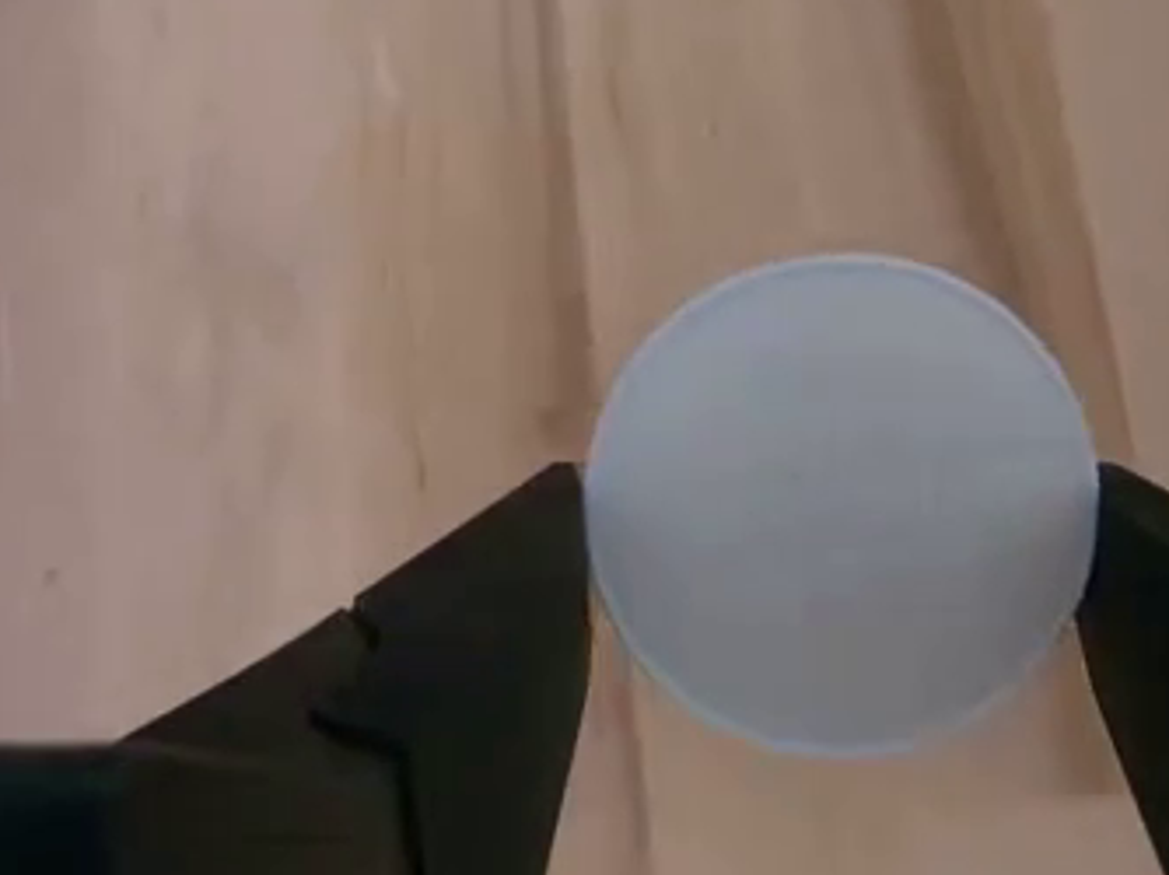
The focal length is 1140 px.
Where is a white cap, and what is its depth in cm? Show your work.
Location: (841, 449)
Endpoints: (840, 257), (840, 754)
Apparent span = 754 − 257 = 497 px
Physical span ≈ 4.4 cm
Depth = focal length × physical span / apparent span = 1140 × 4.4 / 497 = 10.1 cm
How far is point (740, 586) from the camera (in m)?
0.100
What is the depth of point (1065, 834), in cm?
18.7
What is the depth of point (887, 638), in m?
0.100
